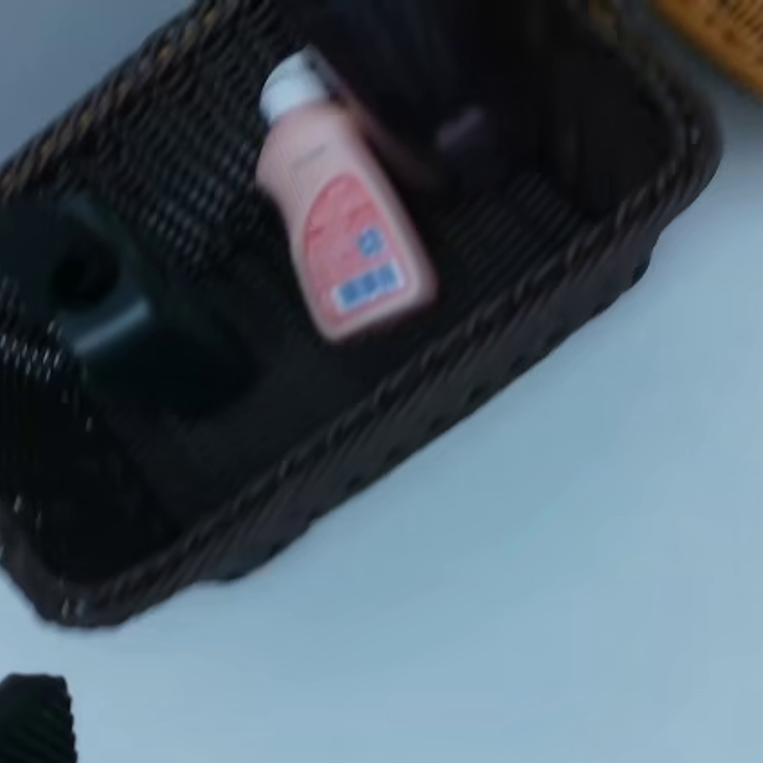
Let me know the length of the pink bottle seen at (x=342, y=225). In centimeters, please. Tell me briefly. Around 11.0 centimetres, longest side.
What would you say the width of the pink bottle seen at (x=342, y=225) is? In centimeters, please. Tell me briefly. About 4.7 centimetres, judging by the image.
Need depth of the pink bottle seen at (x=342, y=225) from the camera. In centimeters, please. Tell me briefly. Roughly 43.7 centimetres from the viewpoint.
